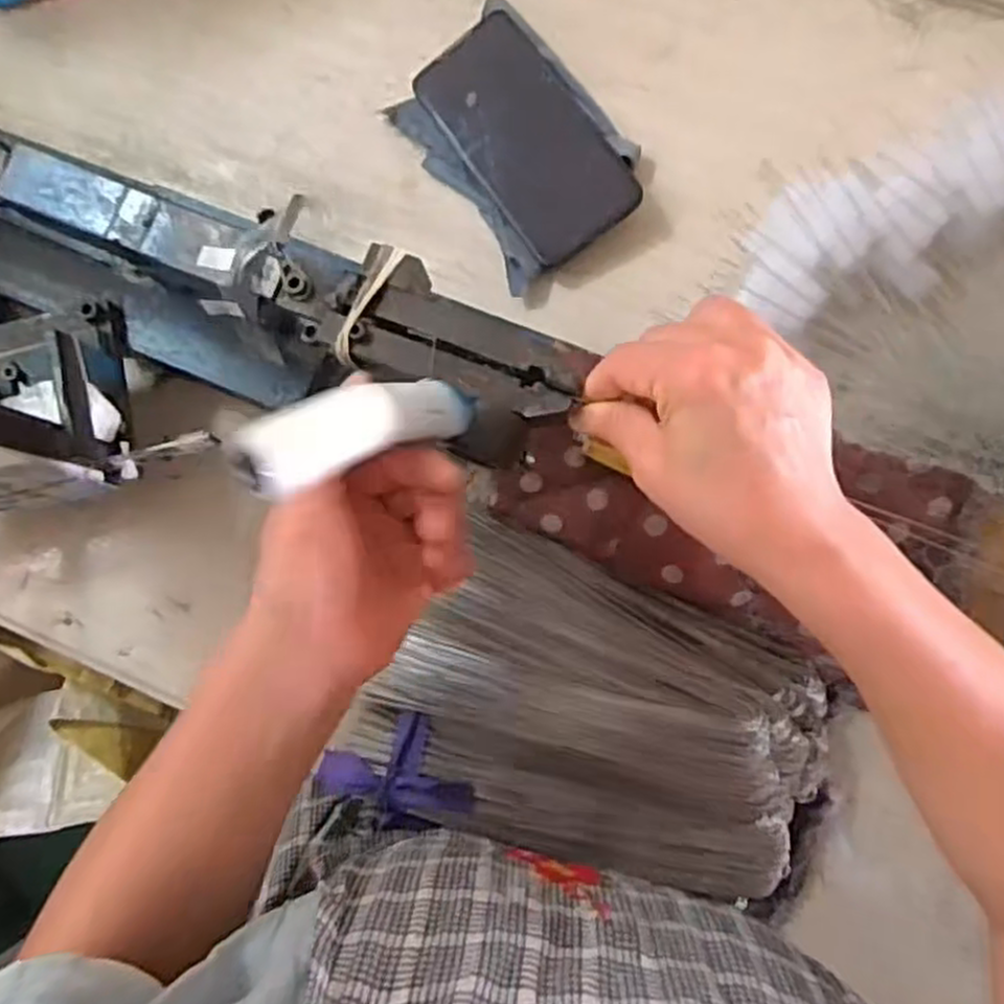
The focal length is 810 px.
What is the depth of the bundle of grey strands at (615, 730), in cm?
45.7
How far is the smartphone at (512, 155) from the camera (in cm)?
51.5
